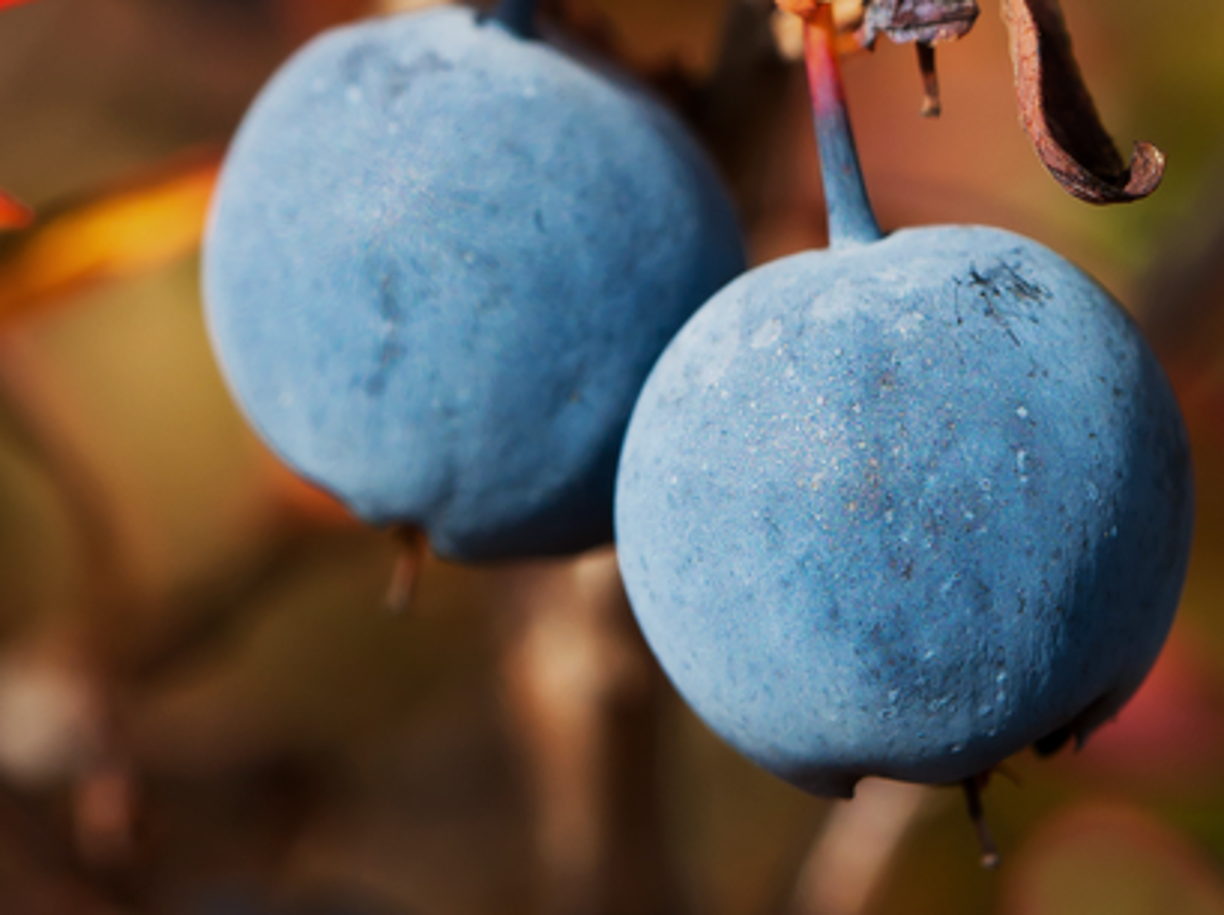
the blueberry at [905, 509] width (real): 1 cm.
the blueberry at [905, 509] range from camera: 4 cm.
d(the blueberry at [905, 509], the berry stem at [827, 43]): 1 cm.
